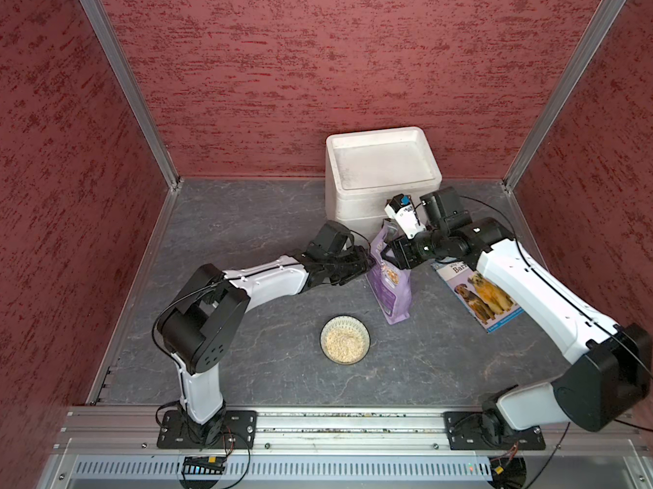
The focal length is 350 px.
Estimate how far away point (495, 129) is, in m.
1.105
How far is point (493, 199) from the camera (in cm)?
119.2
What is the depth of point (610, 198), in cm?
84.2
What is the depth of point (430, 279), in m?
0.996
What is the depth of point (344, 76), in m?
0.964
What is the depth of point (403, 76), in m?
0.967
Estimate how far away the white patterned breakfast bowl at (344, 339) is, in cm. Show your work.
Real size: about 11.3 cm
Endpoints: (344, 314), (344, 364)
Apparent size = 364 - 314 = 50 px
Distance = focal length * real size / apparent size = 350 * 11.3 / 50 = 79.1 cm
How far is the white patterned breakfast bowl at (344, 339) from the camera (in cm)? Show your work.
Real size: about 12.2 cm
Endpoints: (318, 339), (370, 339)
Apparent size = 370 - 318 = 52 px
Distance = focal length * real size / apparent size = 350 * 12.2 / 52 = 82.1 cm
